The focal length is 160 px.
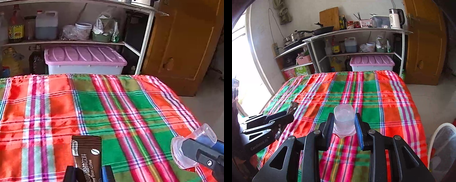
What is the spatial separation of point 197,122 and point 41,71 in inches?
44.40

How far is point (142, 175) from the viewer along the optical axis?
18.5 cm

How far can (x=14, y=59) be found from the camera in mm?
1039

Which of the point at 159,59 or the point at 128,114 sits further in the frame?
the point at 159,59

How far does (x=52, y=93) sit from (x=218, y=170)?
0.28m

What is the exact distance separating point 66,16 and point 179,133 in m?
1.19

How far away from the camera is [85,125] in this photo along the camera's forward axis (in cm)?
24.0

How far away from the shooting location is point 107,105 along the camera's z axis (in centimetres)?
29.5

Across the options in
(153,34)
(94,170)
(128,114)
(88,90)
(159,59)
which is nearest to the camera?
(94,170)

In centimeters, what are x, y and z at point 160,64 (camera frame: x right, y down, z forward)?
(39.5, -23.0, 128.3)

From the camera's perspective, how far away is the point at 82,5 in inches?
45.40

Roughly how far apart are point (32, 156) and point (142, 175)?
14.4 centimetres

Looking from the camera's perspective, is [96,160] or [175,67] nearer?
[96,160]

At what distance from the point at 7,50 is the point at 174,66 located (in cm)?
134.2

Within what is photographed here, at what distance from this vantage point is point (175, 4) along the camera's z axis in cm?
102.0

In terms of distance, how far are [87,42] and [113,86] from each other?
35.00 inches

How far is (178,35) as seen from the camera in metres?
1.18

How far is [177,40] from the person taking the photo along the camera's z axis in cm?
120.4

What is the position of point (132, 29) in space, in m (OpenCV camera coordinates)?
(0.175, -0.497, 1.231)

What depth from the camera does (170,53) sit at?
1256 millimetres

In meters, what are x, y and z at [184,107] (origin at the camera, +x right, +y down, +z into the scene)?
(0.174, 0.030, 0.359)

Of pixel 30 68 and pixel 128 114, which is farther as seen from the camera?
pixel 30 68

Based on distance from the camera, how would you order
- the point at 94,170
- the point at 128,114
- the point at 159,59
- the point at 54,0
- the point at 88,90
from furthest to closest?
the point at 159,59
the point at 54,0
the point at 88,90
the point at 128,114
the point at 94,170
